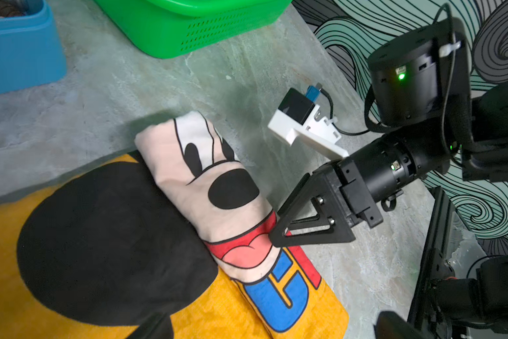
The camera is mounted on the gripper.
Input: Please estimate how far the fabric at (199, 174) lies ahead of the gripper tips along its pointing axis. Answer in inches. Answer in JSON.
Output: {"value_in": 6.1}
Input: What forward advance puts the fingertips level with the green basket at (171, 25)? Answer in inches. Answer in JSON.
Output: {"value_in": 9.3}
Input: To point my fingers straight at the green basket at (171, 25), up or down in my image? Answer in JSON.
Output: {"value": "up"}
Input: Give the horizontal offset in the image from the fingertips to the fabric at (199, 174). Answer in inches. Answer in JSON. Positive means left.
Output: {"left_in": 3.1}
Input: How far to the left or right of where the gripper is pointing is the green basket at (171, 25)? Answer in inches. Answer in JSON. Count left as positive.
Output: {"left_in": 4.5}
